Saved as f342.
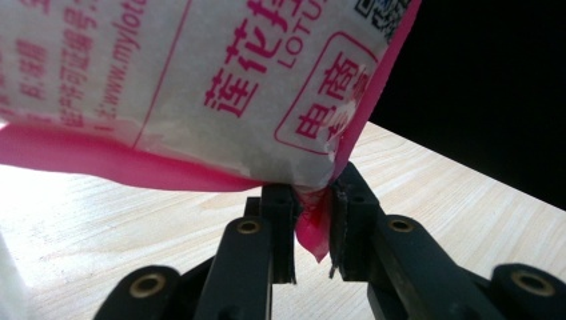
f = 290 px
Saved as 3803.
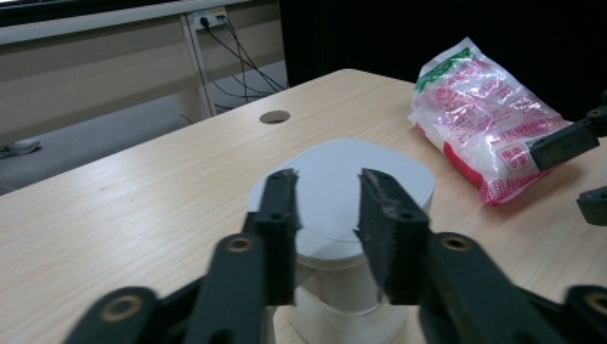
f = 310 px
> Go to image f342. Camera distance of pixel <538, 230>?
23.0 cm.
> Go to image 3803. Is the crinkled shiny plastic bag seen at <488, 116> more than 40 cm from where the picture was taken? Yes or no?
No.
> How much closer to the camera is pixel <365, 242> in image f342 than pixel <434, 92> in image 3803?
29.1 cm.
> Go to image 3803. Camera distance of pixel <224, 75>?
162.4 cm.
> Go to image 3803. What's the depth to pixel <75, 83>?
132.9 cm.
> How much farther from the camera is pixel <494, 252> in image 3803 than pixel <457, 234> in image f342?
3.6 cm.
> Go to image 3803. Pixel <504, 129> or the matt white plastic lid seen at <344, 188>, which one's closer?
The matt white plastic lid seen at <344, 188>.
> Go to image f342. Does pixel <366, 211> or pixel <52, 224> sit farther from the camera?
Pixel <52, 224>.
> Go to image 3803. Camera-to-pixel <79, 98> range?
136.3 cm.
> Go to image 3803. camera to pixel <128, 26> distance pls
130.9 cm.
